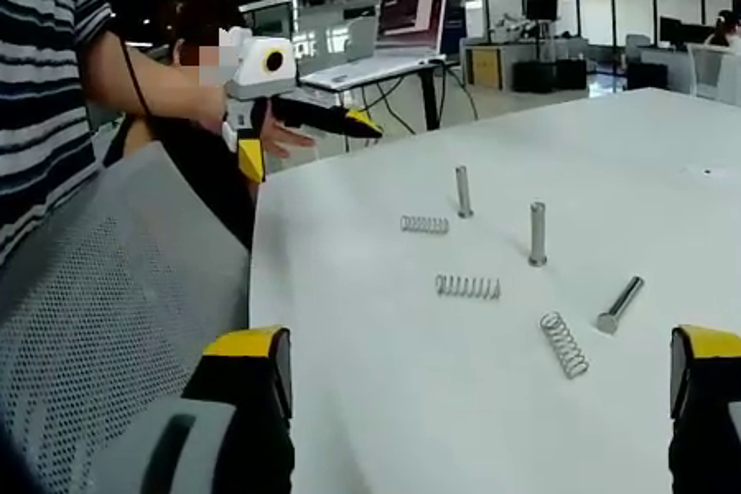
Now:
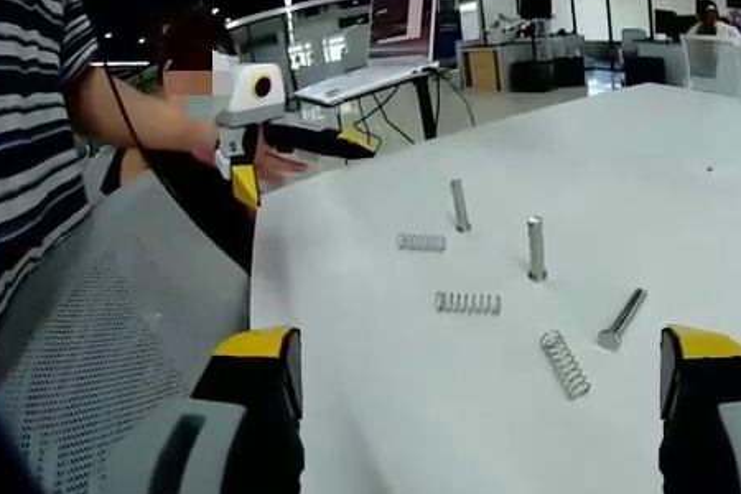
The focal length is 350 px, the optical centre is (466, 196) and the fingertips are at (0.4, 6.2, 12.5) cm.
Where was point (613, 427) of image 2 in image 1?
[611, 410]
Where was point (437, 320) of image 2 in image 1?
[436, 303]
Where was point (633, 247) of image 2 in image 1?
[630, 239]
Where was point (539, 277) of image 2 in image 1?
[539, 262]
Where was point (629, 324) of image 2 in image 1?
[627, 309]
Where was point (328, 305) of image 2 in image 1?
[327, 289]
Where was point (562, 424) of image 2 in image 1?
[558, 407]
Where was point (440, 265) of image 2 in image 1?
[442, 248]
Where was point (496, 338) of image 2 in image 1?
[495, 321]
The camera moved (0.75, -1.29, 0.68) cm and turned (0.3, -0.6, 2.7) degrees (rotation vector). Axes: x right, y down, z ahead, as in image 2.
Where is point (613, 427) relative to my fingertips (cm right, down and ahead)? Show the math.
Match in image 1: (611, 410)
Lens distortion: too large to triangulate
Depth: about 15.8 cm
Right of the camera: about 8.5 cm
Down from the camera: about 13.5 cm
From the fingertips = (right, down, depth) - fingertips = (8.5, 13.5, 15.8) - (0.4, 6.2, 12.5) = (8.1, 7.3, 3.3) cm
Between the fingers? no
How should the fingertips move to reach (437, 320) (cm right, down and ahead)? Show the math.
Match in image 1: (436, 303)
Lens distortion: too large to triangulate
Depth: about 27.2 cm
Right of the camera: about -2.4 cm
Down from the camera: about 10.1 cm
From the fingertips = (right, down, depth) - fingertips = (-2.4, 10.1, 27.2) - (0.4, 6.2, 12.5) = (-2.8, 3.9, 14.7) cm
Between the fingers? no
